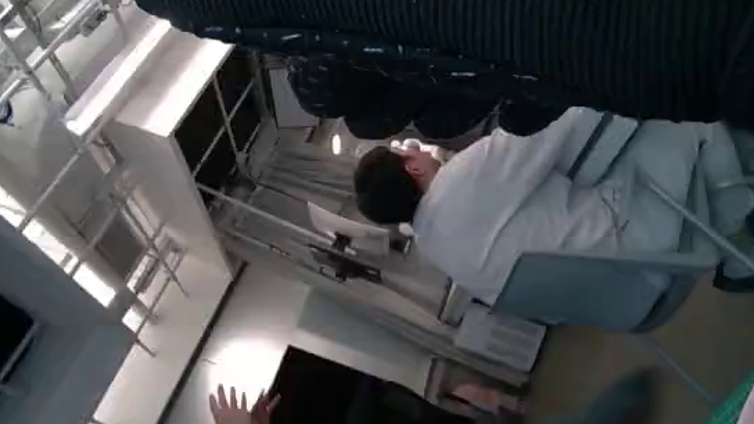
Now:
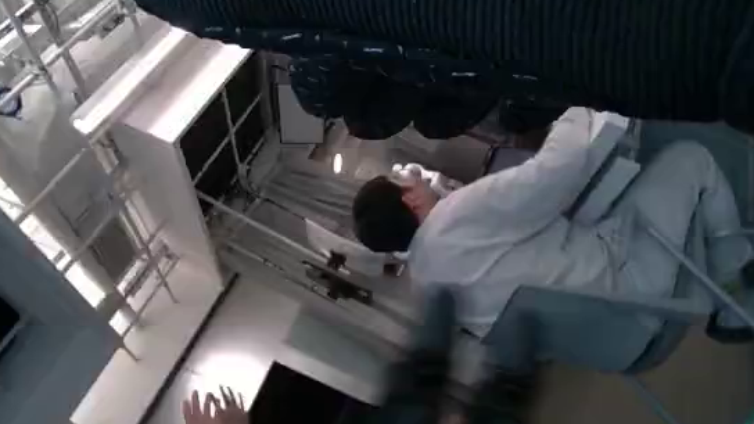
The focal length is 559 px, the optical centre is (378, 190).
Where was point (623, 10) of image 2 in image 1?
on the gripper
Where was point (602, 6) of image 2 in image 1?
on the gripper
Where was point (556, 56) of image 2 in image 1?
on the gripper
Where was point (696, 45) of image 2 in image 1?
on the gripper
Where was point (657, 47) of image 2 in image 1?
on the gripper
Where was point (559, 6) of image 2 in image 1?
on the gripper
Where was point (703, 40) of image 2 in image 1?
on the gripper
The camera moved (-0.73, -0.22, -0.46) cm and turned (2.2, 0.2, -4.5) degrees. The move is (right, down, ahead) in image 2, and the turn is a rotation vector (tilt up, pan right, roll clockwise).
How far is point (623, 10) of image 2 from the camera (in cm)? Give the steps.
Match in image 1: it moves with the camera, so can't triangulate
Depth by eye: about 6.3 cm
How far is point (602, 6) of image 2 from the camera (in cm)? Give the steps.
Match in image 1: it moves with the camera, so can't triangulate
Depth by eye: about 6.4 cm
